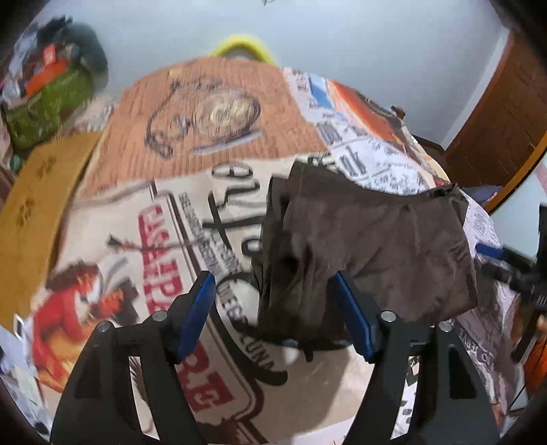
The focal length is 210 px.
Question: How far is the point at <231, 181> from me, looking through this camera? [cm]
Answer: 26.6 centimetres

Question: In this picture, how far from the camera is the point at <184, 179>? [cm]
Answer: 28.6 centimetres

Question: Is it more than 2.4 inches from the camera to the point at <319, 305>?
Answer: yep

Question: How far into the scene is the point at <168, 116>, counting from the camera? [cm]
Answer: 33.4 centimetres

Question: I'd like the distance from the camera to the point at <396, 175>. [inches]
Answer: 10.5 inches

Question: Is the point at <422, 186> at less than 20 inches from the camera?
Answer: yep

